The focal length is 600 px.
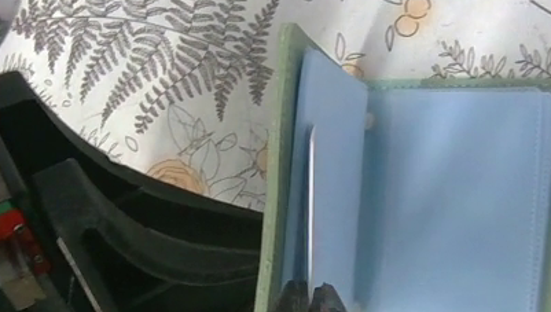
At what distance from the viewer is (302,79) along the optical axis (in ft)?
0.516

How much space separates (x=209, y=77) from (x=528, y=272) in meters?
0.154

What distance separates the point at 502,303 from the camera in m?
0.188

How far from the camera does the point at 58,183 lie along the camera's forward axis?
13.2 cm

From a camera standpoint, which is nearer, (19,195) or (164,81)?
(19,195)

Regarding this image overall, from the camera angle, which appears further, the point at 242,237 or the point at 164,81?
the point at 164,81

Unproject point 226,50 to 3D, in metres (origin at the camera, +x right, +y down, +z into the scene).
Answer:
(-0.021, -0.044, 0.263)

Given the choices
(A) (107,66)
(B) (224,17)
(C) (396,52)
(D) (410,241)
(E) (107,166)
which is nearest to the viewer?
(E) (107,166)

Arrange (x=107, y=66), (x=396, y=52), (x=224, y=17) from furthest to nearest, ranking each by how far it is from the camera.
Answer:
(x=107, y=66), (x=224, y=17), (x=396, y=52)

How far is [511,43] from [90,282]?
16.1 centimetres

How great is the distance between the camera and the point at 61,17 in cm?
31.0

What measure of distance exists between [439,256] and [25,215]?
132 mm

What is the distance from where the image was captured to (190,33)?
0.273 m

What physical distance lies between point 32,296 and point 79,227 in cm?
1.7

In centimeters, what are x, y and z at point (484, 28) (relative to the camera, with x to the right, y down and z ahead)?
(7.5, -4.5, 21.3)

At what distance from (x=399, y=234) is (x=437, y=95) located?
51mm

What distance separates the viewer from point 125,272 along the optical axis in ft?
0.481

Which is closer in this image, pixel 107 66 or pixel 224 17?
pixel 224 17

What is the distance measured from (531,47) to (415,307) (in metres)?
0.099

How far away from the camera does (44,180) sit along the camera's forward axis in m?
0.133

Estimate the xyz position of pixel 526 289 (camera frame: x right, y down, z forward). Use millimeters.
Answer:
(82, 43, 186)

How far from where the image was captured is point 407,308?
20.4 centimetres

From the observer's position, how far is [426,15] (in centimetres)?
22.4
